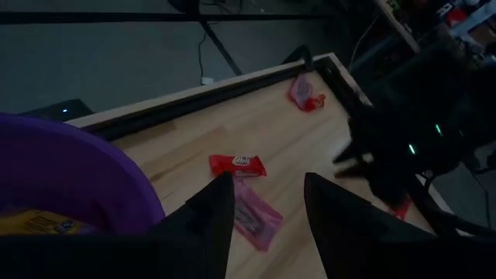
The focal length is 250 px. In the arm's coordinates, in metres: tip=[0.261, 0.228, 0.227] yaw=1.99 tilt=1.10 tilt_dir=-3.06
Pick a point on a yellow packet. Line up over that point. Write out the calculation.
Yellow packet: at (38, 223)
Where the gripper would land: (142, 270)
Offset right in the image ~ -0.097 m
Offset up in the image ~ 0.016 m
Image right, in the arm's axes = (cos(yaw), sin(yaw)) = (cos(1.99), sin(1.99)) = (-0.407, 0.913)
Image up, in the arm's axes = (-sin(yaw), cos(yaw)) = (-0.913, -0.407)
Move = offset right * image right + offset up * image up = -0.097 * (-0.407, 0.913) + 0.016 * (-0.913, -0.407) = (0.025, -0.095) m
New position = tip + move = (0.261, 0.228) + (0.025, -0.095) = (0.286, 0.133) m
Length of the move = sqrt(0.025**2 + (-0.095)**2) = 0.098 m
Lined up before moving (within 0.02 m)? 0.098 >= 0.02, so no
